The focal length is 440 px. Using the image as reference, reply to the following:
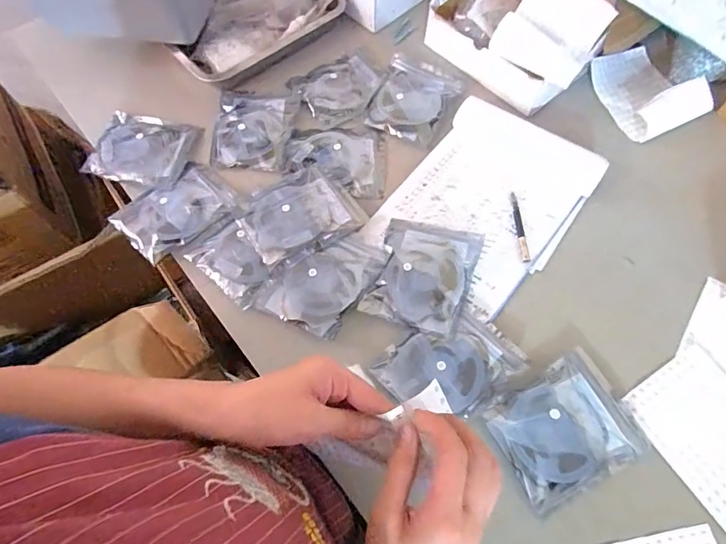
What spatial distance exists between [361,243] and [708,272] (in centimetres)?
45.6

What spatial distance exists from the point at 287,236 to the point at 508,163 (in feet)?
1.089

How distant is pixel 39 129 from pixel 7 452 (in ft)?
3.728

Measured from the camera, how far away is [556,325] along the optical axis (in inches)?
21.64

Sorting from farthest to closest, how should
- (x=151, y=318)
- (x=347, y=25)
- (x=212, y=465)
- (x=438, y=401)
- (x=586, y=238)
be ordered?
(x=347, y=25) > (x=151, y=318) > (x=586, y=238) > (x=438, y=401) > (x=212, y=465)

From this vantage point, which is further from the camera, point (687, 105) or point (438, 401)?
point (687, 105)

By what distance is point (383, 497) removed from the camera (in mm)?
307

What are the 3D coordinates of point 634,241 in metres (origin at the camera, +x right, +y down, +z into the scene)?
(0.369, -0.041, 0.595)

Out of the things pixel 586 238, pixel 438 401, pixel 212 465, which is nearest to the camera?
pixel 212 465

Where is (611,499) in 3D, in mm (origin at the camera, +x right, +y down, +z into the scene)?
(264, 242, 466)

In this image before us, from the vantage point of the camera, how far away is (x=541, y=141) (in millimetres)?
632

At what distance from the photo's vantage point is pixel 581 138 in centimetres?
65.4

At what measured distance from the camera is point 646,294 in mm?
566

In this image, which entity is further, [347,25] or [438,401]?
[347,25]

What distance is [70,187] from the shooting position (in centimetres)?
108.1

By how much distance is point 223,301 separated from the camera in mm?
561

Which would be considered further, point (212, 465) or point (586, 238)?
point (586, 238)

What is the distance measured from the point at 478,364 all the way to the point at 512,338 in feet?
0.201

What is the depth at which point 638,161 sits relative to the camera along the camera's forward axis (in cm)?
63.9

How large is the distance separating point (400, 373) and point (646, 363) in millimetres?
296

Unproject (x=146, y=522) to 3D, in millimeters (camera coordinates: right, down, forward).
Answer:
(-108, 125, 218)

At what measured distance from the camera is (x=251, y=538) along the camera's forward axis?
0.249 metres

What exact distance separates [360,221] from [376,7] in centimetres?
39.8
